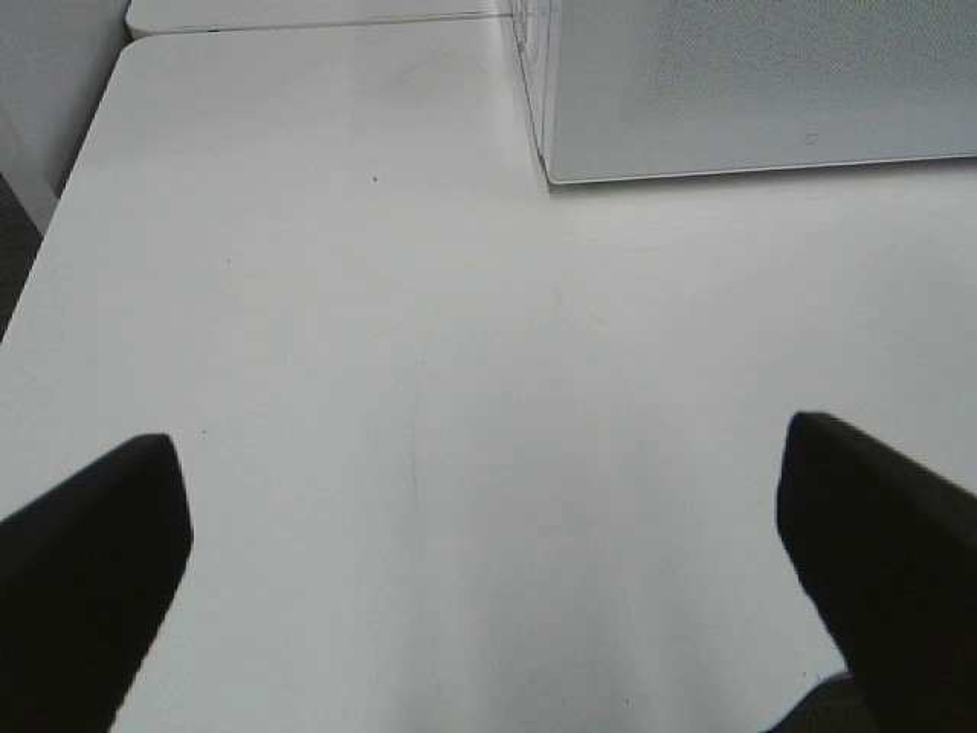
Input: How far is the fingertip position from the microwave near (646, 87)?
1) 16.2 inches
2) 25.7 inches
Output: 1
